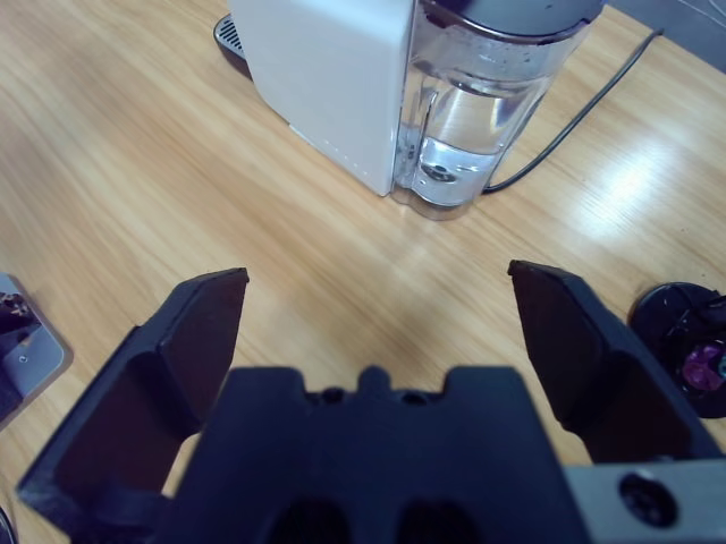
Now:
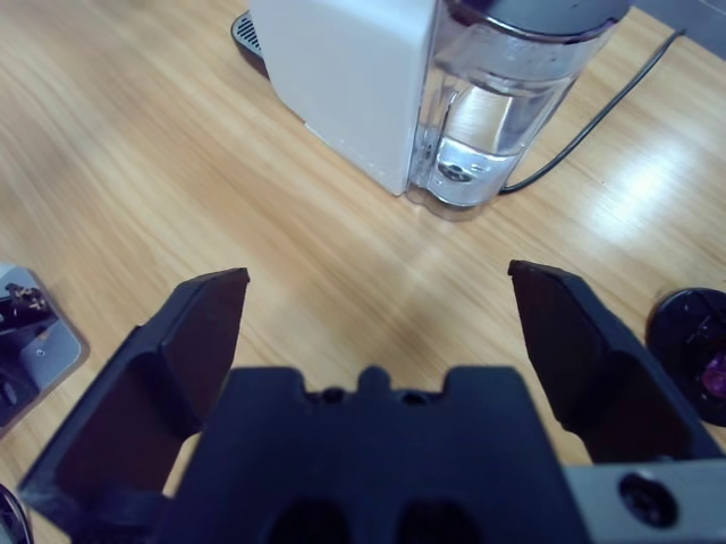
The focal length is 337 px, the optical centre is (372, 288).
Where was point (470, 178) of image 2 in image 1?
[454, 178]
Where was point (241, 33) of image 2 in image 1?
[223, 35]
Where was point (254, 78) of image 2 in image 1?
[237, 80]
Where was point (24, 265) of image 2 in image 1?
[5, 271]
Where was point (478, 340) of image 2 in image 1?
[464, 338]
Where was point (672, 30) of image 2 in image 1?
[650, 30]
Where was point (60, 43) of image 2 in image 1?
[41, 47]
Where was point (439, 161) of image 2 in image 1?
[422, 161]
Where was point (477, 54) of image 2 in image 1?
[454, 56]
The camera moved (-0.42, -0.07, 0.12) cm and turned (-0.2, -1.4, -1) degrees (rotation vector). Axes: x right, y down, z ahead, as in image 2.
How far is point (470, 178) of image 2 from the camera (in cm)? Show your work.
In image 1: (454, 178)
Lens distortion: small
Corrected for the turn = (454, 178) rotated by (0.2, 1.4, 1) degrees = (465, 178)
Disparity in x = 465 - 470 = -5 px, too small to triangulate
Depth ≈ 25.0 cm
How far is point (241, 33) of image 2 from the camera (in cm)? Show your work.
In image 1: (223, 35)
Lens distortion: small
Corrected for the turn = (223, 35) rotated by (0.2, 1.4, 1) degrees = (237, 33)
Disparity in x = 237 - 241 = -4 px, too small to triangulate
Depth ≈ 34.2 cm
